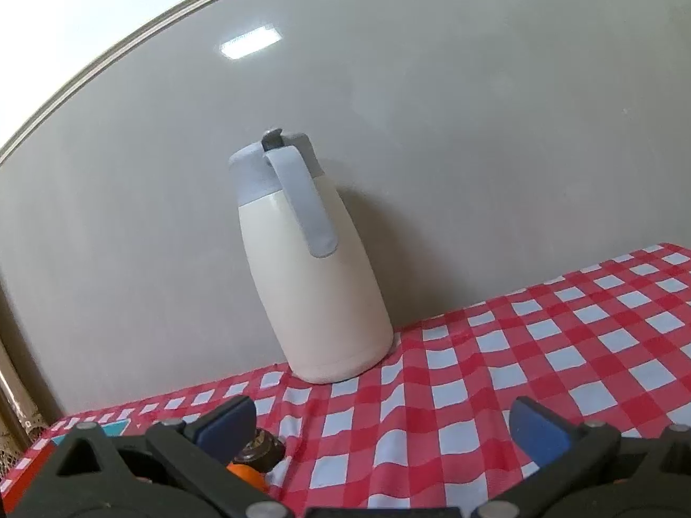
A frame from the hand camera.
required jaw opening for the jug:
11.6 cm
the red-and-white tablecloth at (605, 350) compared to the jug, nearer:
The red-and-white tablecloth
3D distance between the red-and-white tablecloth and the jug at (315, 276):
27.2 cm
